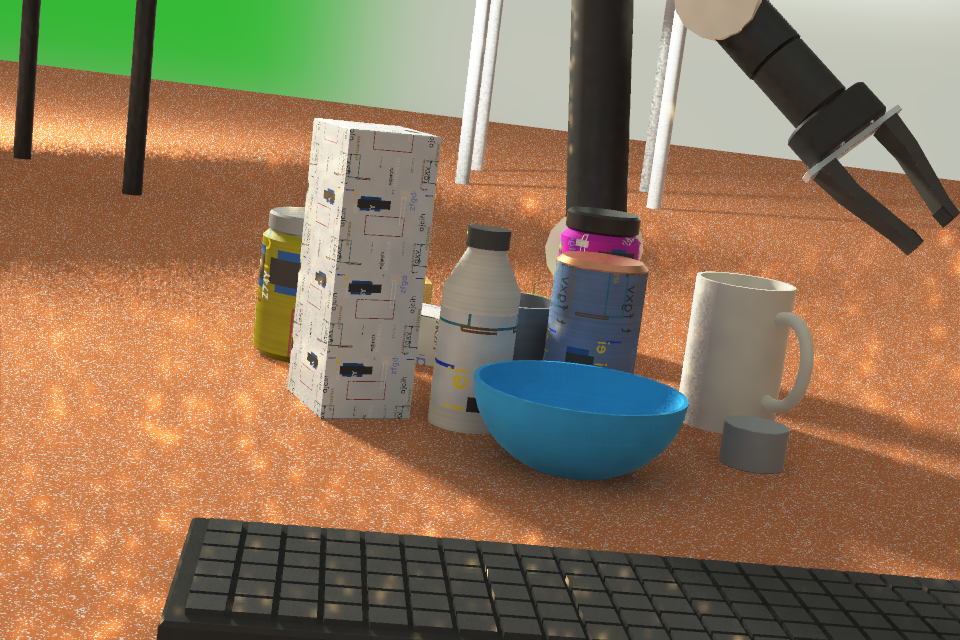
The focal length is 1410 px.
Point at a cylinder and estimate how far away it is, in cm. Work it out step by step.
Location: (754, 444)
Opposite edges: (721, 439), (786, 450)
Apparent size = √((786 − 721)² + (450 − 439)²) = 66 px
Physical size ≈ 4.4 cm
Depth = focal length × physical size ÷ apparent size = 1410 × 4.4 ÷ 66 = 94.0 cm
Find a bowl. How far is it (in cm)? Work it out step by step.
Location: (574, 431)
Opposite edges: (478, 407), (675, 435)
Apparent size = √((675 − 478)² + (435 − 407)²) = 199 px
Physical size ≈ 12.3 cm
Depth = focal length × physical size ÷ apparent size = 1410 × 12.3 ÷ 199 = 87.2 cm
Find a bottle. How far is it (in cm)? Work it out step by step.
Location: (473, 327)
Opposite edges: (464, 432), (490, 226)
Apparent size = √((490 − 464)² + (432 − 226)²) = 208 px
Physical size ≈ 14.2 cm
Depth = focal length × physical size ÷ apparent size = 1410 × 14.2 ÷ 208 = 96.3 cm
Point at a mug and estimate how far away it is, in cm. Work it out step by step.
Location: (741, 349)
Opposite edges: (686, 347), (812, 366)
Apparent size = √((812 − 686)² + (366 − 347)²) = 127 px
Physical size ≈ 9.6 cm
Depth = focal length × physical size ÷ apparent size = 1410 × 9.6 ÷ 127 = 106.6 cm
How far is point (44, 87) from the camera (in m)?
4.213
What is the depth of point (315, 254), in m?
0.972
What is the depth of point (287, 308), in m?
1.090
